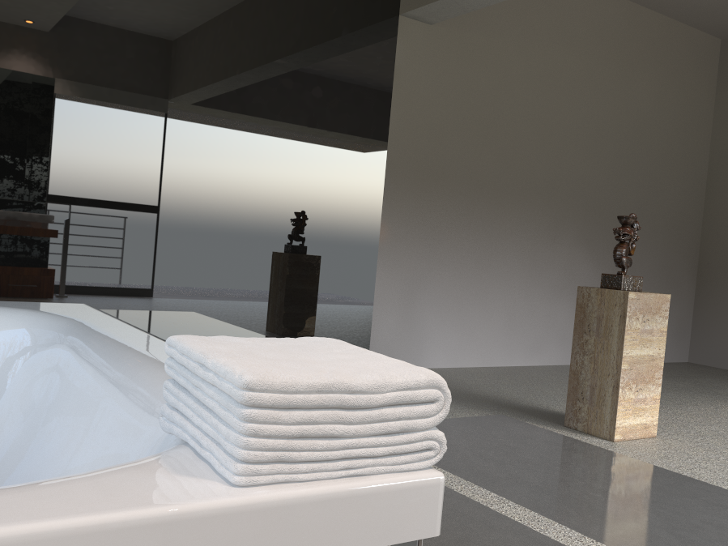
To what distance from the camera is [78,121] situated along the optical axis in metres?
3.58

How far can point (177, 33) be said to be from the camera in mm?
3831

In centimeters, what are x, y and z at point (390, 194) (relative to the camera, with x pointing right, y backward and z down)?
(17, -471, -52)

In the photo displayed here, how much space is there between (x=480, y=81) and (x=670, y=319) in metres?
3.05

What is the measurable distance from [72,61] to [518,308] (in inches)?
139

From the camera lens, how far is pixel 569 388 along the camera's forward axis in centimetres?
356

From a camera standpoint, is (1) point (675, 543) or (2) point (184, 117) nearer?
(1) point (675, 543)

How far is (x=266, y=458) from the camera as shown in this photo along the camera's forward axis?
0.82 meters

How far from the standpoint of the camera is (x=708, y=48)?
21.7 ft

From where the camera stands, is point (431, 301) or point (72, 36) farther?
point (431, 301)

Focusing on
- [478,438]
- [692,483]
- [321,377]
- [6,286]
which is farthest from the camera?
[6,286]

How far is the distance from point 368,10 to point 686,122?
350cm

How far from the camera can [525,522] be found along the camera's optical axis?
2205mm

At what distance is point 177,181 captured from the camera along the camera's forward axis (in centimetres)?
390

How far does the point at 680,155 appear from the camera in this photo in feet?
21.3

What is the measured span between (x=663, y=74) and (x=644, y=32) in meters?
0.42

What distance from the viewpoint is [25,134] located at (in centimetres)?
345

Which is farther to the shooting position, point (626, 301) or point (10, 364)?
point (626, 301)

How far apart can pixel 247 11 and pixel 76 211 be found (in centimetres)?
148

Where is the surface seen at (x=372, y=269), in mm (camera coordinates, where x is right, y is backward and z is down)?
(52, -4676, -24)

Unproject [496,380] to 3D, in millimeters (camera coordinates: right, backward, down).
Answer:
(876, -4771, 708)

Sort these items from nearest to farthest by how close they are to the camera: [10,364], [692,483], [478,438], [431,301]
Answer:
[10,364]
[692,483]
[478,438]
[431,301]

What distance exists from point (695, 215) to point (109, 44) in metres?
5.35
